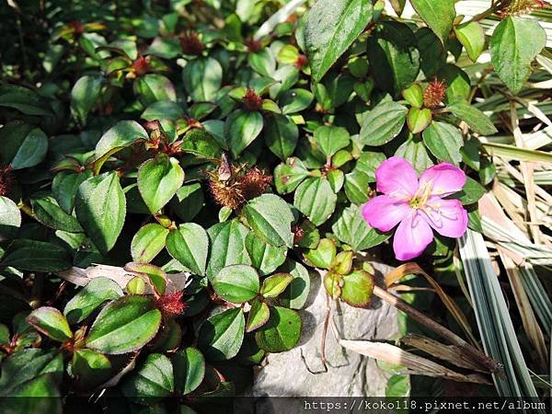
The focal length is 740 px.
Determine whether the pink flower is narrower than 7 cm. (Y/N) Y
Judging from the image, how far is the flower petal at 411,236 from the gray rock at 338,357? 6.5 cm
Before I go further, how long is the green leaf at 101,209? 3.3 cm
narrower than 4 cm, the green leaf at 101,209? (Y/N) Y
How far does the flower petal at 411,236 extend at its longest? 2.2 cm
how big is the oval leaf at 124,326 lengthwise 3.0 cm
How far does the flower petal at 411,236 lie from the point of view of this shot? 32.9 cm
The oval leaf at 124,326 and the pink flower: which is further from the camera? the pink flower
